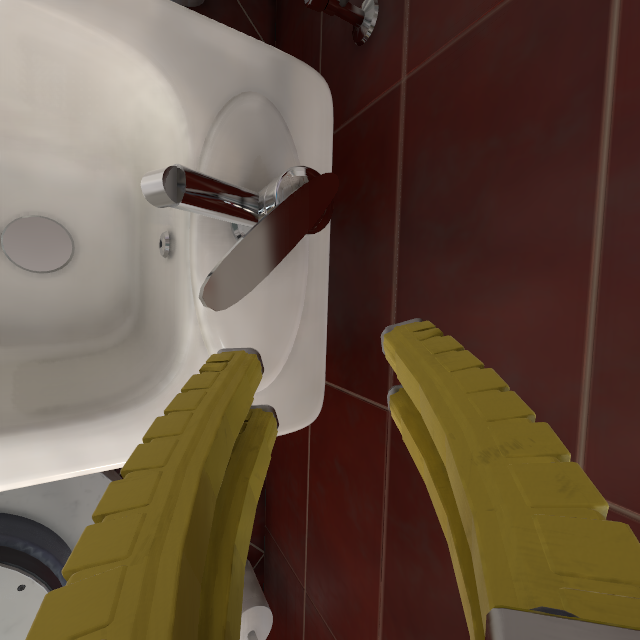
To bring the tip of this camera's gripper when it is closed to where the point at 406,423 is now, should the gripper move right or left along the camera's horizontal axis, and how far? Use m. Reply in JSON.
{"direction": "right", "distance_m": 0.030}

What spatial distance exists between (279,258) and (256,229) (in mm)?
20

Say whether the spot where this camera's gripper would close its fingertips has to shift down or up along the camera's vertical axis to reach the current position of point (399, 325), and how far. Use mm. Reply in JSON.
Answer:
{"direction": "up", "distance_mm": 26}

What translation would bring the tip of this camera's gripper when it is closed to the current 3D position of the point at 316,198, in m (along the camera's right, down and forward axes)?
(-0.005, -0.106, 0.068)

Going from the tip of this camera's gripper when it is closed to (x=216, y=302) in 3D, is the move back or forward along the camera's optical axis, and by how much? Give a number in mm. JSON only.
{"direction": "forward", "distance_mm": 25}

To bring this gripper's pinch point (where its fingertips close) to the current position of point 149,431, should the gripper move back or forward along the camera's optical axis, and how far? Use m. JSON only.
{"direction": "back", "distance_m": 0.047}

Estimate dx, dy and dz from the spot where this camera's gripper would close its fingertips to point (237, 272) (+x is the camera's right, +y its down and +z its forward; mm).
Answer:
(-47, -53, 33)

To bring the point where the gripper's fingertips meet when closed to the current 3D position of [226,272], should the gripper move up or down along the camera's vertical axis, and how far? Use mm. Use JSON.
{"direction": "up", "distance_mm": 53}

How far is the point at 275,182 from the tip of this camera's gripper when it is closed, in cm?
14.8

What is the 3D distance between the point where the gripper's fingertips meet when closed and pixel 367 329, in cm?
31.3

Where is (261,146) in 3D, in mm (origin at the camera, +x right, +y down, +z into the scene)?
(-55, -163, 313)

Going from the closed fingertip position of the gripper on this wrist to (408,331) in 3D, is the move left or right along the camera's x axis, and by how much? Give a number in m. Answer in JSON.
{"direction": "right", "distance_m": 0.031}

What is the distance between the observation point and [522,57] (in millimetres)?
276

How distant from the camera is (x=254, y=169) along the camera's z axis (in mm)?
311

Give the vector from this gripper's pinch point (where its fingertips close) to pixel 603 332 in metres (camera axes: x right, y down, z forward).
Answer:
(0.193, -0.020, 0.086)

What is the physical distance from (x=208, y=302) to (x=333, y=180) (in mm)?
120

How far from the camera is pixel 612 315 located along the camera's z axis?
226 millimetres

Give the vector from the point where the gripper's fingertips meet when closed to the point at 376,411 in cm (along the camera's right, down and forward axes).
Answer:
(7.1, 9.2, 29.1)

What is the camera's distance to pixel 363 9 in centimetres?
44.2
